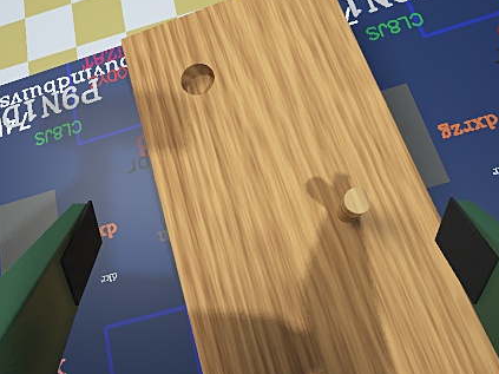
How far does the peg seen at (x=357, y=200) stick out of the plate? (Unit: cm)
3.3
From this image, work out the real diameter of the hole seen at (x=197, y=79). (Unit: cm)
1.8
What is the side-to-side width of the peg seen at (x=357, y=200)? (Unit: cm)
0.9
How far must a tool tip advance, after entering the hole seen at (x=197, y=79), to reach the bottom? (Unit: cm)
1.3
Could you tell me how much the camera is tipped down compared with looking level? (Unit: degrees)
77
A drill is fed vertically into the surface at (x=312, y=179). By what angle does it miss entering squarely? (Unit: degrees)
0
